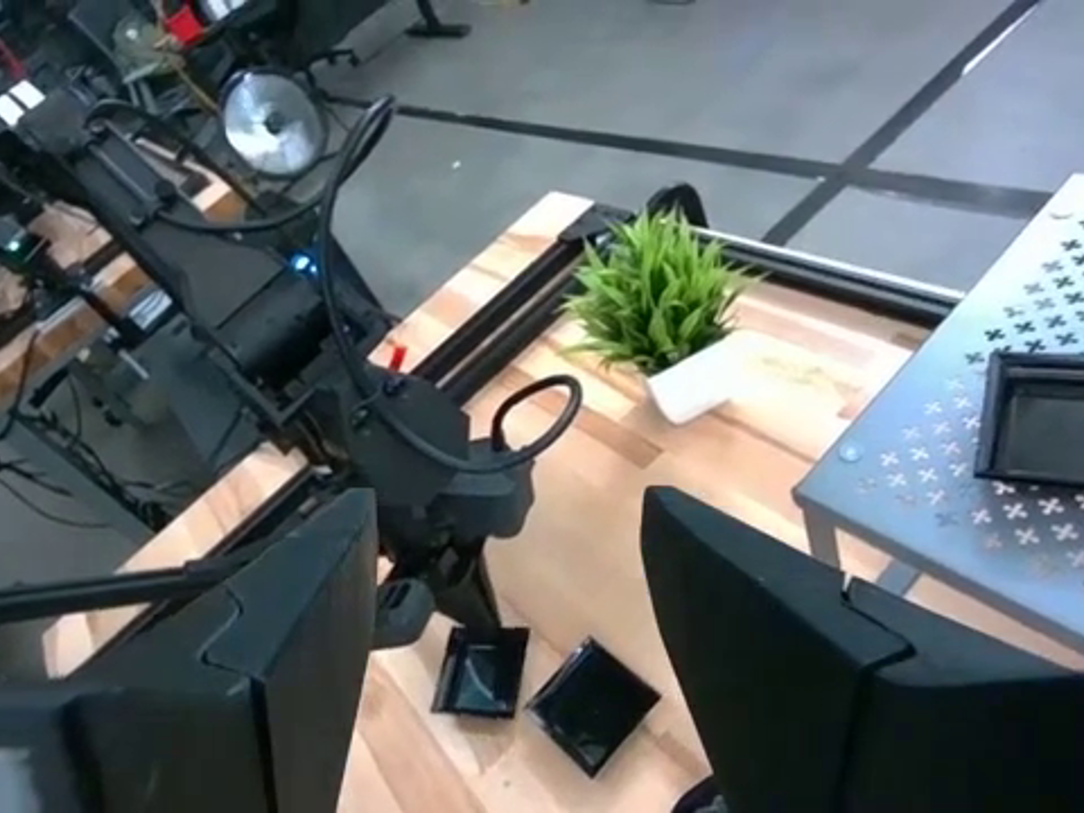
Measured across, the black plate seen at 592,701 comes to 0.058 meters.
